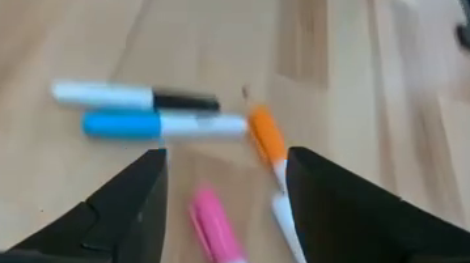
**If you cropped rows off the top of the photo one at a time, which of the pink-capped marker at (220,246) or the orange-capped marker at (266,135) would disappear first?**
The orange-capped marker

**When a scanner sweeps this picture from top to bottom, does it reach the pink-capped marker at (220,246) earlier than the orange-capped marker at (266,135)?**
No

